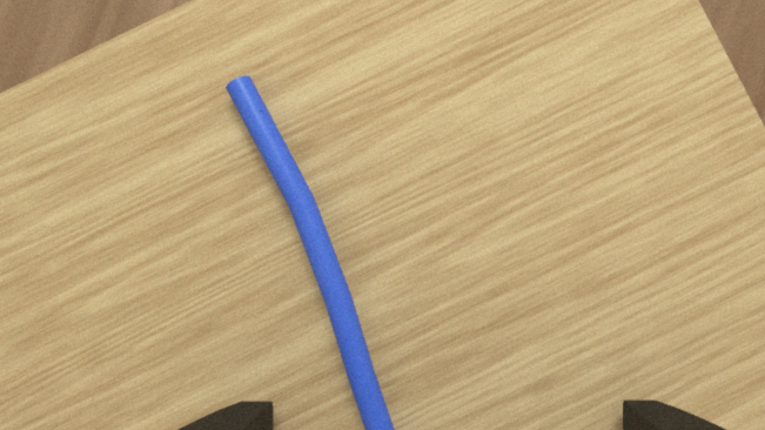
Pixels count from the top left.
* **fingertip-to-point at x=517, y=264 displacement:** right 1.8 cm, up 3.9 cm and forward 0.6 cm
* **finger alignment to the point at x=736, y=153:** right 7.3 cm and up 6.7 cm
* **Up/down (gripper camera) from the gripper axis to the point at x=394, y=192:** up
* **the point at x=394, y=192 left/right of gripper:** left
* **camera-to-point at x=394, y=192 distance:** 15.8 cm
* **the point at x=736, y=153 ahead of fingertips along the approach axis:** 0.7 cm
